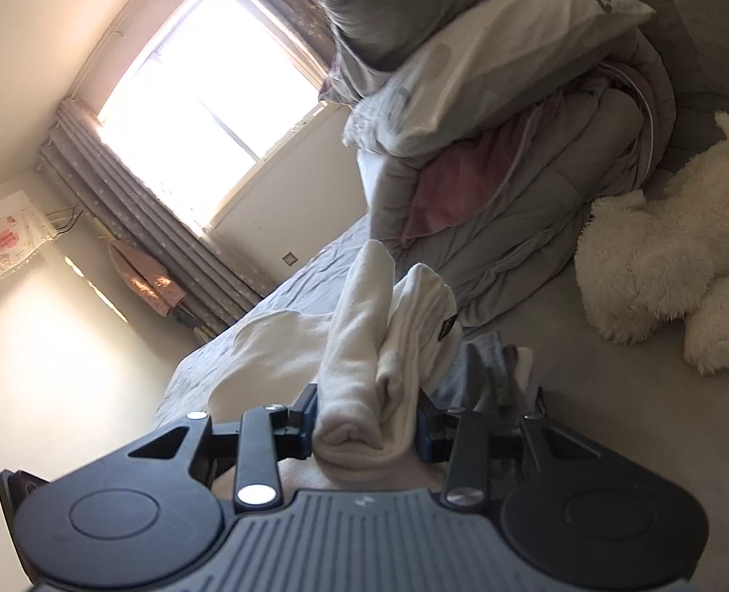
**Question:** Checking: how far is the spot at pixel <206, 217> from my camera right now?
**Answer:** 8 feet

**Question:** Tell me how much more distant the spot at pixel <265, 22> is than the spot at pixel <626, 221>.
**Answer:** 5 feet

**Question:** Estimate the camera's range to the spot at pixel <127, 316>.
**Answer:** 7 feet

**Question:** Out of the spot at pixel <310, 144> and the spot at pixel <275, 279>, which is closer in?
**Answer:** The spot at pixel <310, 144>

